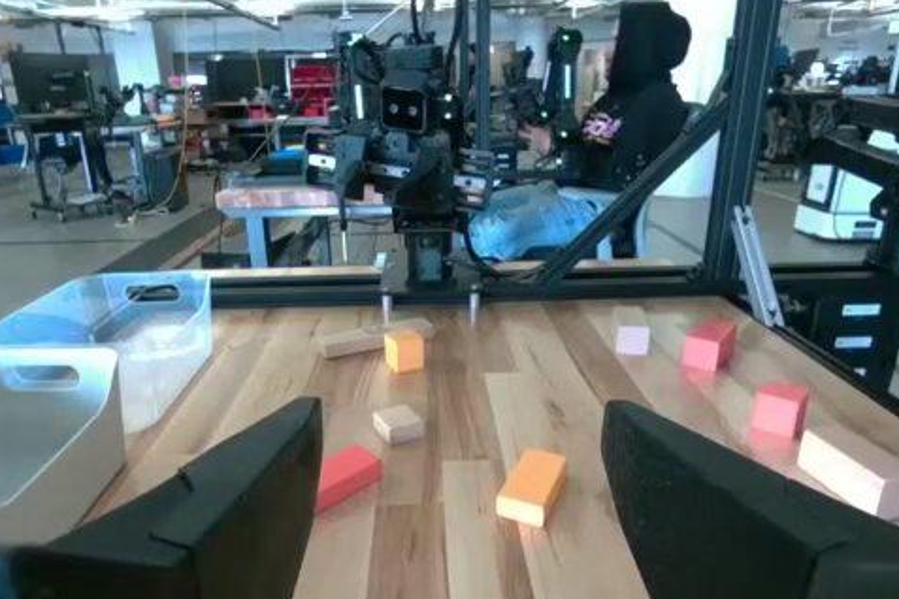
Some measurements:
(1) What's the depth of the red block @ 781,400 in this frame (centimeters)? Return JSON.
Solution: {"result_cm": 44.3}
(2) the depth at the orange block @ 534,485 (centimeters)? Return JSON.
Solution: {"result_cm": 38.0}
(3) Quick check: width of the orange block @ 534,485 (centimeters)? Return JSON.
Solution: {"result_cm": 3.0}
